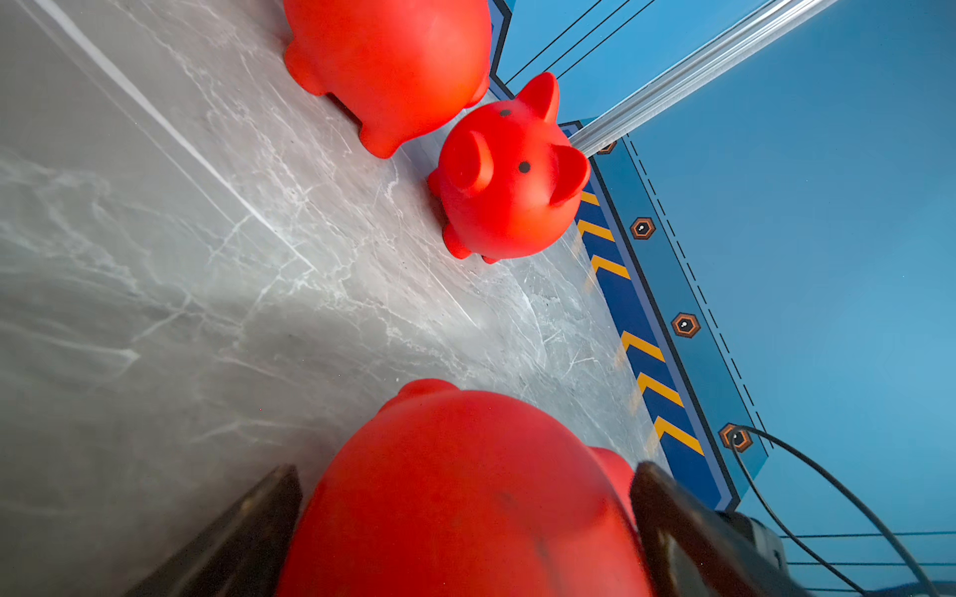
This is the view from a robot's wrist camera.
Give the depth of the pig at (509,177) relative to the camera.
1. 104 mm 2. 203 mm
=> 2.
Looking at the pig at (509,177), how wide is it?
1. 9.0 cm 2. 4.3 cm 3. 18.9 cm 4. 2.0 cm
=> 1.
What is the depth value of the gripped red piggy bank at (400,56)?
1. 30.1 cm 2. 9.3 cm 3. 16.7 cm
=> 3.
